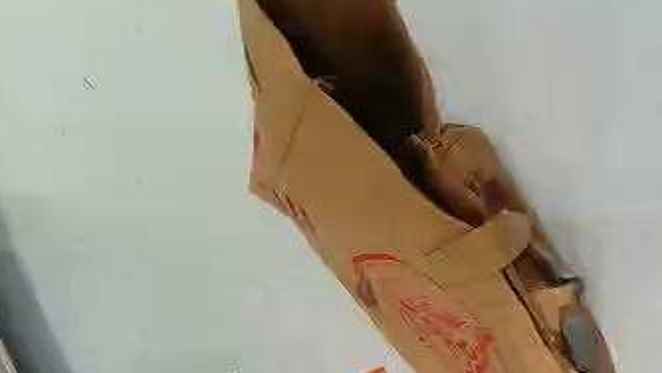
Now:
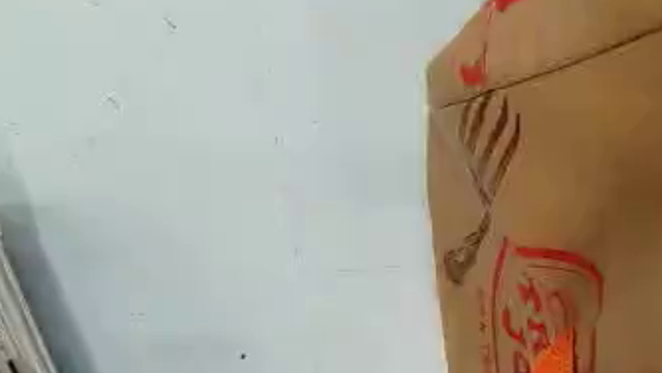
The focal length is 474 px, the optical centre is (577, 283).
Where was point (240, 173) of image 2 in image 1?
[233, 166]
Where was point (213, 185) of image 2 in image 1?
[202, 180]
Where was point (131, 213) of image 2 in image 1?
[111, 212]
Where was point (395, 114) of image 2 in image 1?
hidden
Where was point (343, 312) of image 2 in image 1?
[353, 328]
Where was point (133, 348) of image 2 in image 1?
[118, 365]
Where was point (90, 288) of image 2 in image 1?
[67, 298]
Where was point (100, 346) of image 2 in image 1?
[81, 362]
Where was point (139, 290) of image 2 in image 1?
[123, 300]
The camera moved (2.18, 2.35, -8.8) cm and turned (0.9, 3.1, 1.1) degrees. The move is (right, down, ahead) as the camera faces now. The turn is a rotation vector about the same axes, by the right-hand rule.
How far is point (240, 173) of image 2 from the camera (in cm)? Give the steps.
Same point in image 1: (233, 166)
Lens distortion: small
With the camera's turn undone = (233, 166) rotated by (-0.9, -3.1, -1.1) degrees = (191, 176)
Shift in x = 191 - 240 = -49 px
Pixels from centre = 191 - 577 = -386 px
Depth = (focal length * move right - pixels from centre * move ahead) / shift = (474 * 2.18 - (-386) * (-8.8)) / (-49) = (1033.32 - 3396.8) / (-49) = -2363.48 / (-49) = 48.2 cm
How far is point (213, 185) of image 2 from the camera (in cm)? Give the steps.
Same point in image 1: (202, 180)
Lens distortion: small
With the camera's turn undone = (202, 180) rotated by (-0.9, -3.1, -1.1) degrees = (158, 191)
Shift in x = 158 - 213 = -55 px
Pixels from centre = 158 - 577 = -419 px
Depth = (focal length * move right - pixels from centre * move ahead) / shift = (474 * 2.18 - (-419) * (-8.8)) / (-55) = (1033.32 - 3687.2) / (-55) = -2653.88 / (-55) = 48.3 cm
